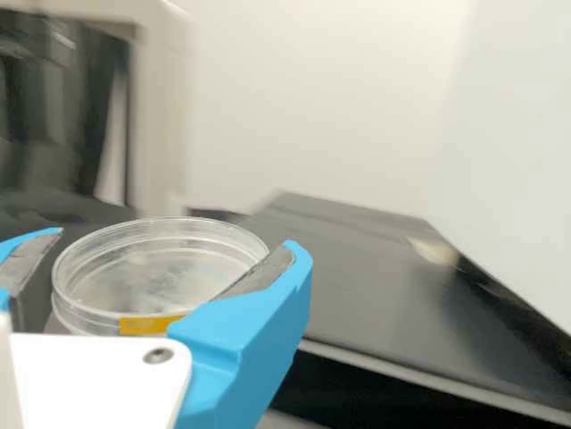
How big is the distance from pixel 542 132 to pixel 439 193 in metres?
0.187

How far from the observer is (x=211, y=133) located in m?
0.899

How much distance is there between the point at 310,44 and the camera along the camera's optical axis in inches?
32.04

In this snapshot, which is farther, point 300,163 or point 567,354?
point 300,163

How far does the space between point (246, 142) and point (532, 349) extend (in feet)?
2.222

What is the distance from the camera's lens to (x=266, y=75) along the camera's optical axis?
84.6 centimetres

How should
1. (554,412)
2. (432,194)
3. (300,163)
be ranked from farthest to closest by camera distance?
(300,163) → (432,194) → (554,412)

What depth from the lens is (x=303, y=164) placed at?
865mm

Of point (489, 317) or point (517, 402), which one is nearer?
point (517, 402)

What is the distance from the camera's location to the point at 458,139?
47.6cm

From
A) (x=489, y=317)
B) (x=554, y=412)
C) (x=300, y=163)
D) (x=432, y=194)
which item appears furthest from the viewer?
(x=300, y=163)

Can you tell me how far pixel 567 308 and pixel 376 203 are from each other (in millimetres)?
574

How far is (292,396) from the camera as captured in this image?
0.324 metres

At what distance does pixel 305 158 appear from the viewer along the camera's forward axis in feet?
2.826

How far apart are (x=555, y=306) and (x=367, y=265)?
0.680 ft

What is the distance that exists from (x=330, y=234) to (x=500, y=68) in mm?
288

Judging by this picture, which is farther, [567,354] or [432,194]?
[432,194]

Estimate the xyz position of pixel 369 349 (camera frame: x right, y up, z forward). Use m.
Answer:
(0.064, -0.102, 0.304)

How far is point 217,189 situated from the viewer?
0.928m

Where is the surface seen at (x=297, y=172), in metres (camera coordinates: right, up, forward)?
(0.027, 0.089, 0.872)

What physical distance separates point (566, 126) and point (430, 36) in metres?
0.541

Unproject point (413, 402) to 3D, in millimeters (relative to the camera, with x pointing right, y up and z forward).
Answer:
(96, -141, 303)

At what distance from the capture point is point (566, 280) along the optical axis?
0.285 m
